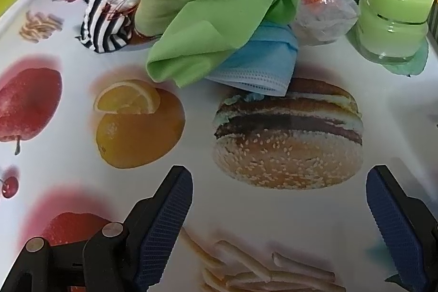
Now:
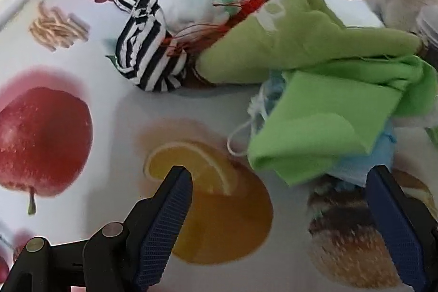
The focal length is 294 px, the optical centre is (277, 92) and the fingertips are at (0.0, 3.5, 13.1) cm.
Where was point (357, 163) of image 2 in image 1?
[246, 67]
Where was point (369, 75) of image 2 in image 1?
out of view
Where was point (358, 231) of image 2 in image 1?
[264, 134]
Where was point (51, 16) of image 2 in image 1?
[35, 20]
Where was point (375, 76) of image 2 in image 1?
out of view
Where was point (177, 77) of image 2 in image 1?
[121, 37]
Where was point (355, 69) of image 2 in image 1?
out of view
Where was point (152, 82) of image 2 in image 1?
[99, 43]
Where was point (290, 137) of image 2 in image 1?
[170, 44]
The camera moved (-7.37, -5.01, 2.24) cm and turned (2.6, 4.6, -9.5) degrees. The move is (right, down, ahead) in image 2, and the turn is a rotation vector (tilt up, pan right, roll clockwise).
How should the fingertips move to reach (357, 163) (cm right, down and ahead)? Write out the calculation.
Match in image 1: (246, 67)
Lens distortion: small
Corrected for the turn = (246, 67) rotated by (-2.6, -4.6, 9.5) degrees = (226, 73)
Parallax in x = 226 - 357 = -131 px
Pixels from centre = 226 - 277 = -51 px
Depth = (focal length × move right - pixels from centre × move ahead) / parallax = (294 × (-7.37) - (-51) × 2.24) / (-131) = (-2166.78 - (-114.24)) / (-131) = -2052.54 / (-131) = 15.7 cm
Right of the camera ≈ 4.5 cm
Down from the camera ≈ 3.9 cm
Offset = (right, down, depth) - fingertips = (4.5, 3.9, 15.7) - (0.0, 3.5, 13.1) = (4.5, 0.4, 2.6) cm
Between the fingers? no
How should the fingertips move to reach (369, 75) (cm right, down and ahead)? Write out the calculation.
Match in image 1: out of view, so can't triangulate
Estimated depth ≈ 14.9 cm
Right of the camera ≈ 4.9 cm
Down from the camera ≈ -0.9 cm
Offset = (right, down, depth) - fingertips = (4.9, -0.9, 14.9) - (0.0, 3.5, 13.1) = (4.9, -4.4, 1.8) cm
Between the fingers? no
